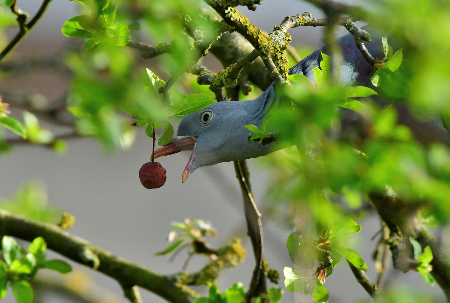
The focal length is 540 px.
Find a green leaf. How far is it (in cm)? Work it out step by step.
Location: (192, 104)
Edges: (173, 112), (210, 97)
Span in the image = sqrt((210 - 173)**2 + (112 - 97)**2) = 40 px
True span ~ 2.1 cm
Distance from the camera = focal length * true span / span in the image = 540 * 2.1 / 40 = 28.4 cm
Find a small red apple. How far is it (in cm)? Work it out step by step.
Location: (152, 175)
Edges: (140, 168), (164, 183)
Span in the image = sqrt((164 - 140)**2 + (183 - 168)**2) = 28 px
True span ~ 1.7 cm
Distance from the camera = focal length * true span / span in the image = 540 * 1.7 / 28 = 32.8 cm
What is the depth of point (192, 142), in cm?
37.3
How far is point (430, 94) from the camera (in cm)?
20.0
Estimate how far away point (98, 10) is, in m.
0.28
